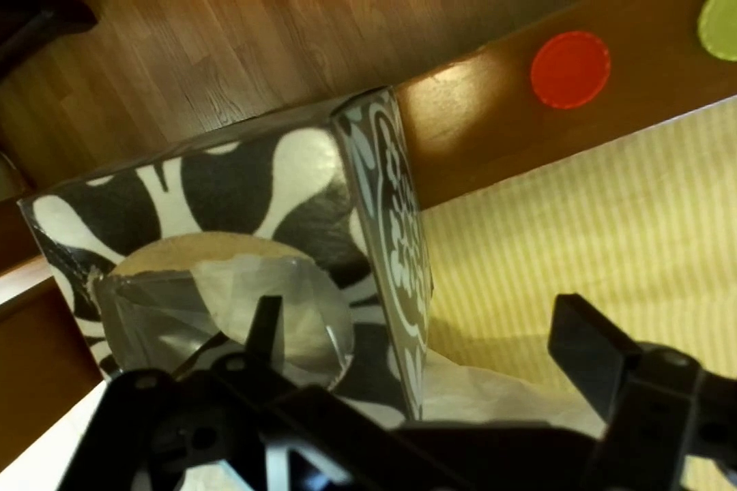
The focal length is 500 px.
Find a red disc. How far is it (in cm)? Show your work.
Location: (571, 62)
Opposite edges: (570, 31), (570, 108)
Apparent span = 108 - 31 = 77 px
Real span ≈ 3.2 cm
Distance = focal length × real span / apparent span = 500 × 3.2 / 77 = 20.8 cm
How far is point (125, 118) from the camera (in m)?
1.31
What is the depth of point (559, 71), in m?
0.22
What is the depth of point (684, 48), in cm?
20.9
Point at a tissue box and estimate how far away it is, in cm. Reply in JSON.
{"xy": [295, 179], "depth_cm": 13.4}
